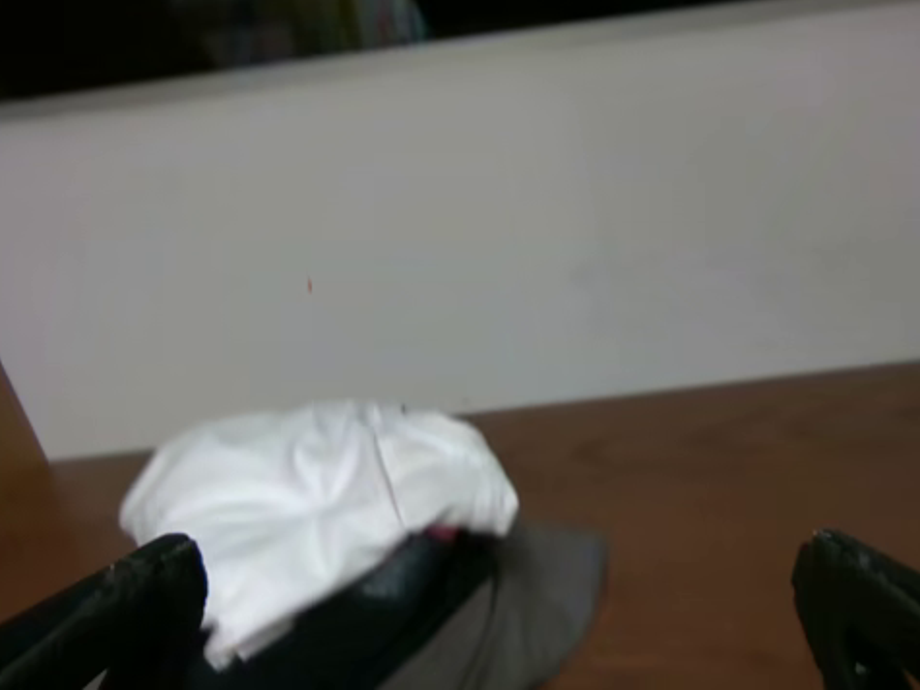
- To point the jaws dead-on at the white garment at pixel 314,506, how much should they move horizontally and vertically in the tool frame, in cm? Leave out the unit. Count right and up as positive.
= [-10, -16]
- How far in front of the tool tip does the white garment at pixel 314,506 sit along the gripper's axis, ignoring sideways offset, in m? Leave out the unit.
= 0.20
